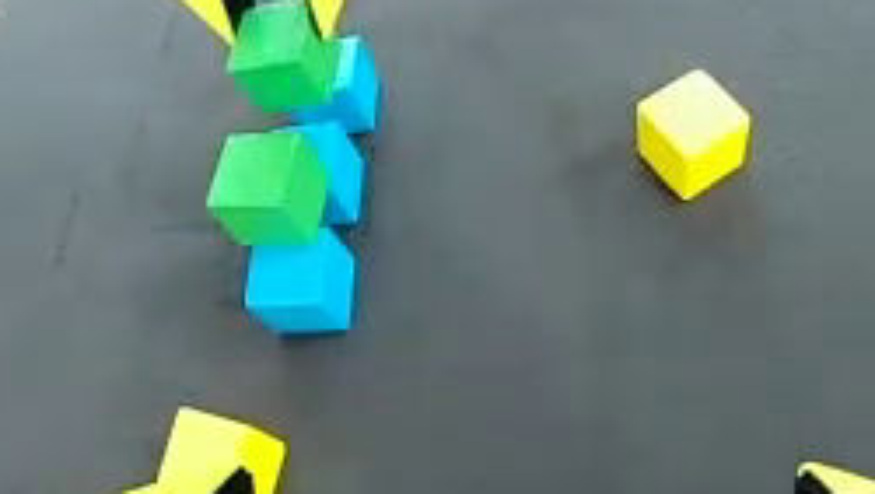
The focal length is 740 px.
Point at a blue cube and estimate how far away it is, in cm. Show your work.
Pixel: (295, 285)
Edges: (246, 282), (355, 282)
Size in pixels = 355 - 246 = 109 px
Real size ≈ 4.0 cm
Depth = focal length * real size / size in pixels = 740 * 4.0 / 109 = 27.2 cm
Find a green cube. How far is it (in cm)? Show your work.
Pixel: (264, 197)
Edges: (267, 134), (267, 243)
Size in pixels = 243 - 134 = 109 px
Real size ≈ 3.7 cm
Depth = focal length * real size / size in pixels = 740 * 3.7 / 109 = 25.1 cm
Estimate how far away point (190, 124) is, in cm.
33.5
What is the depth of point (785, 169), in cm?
27.4
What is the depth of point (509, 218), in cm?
28.3
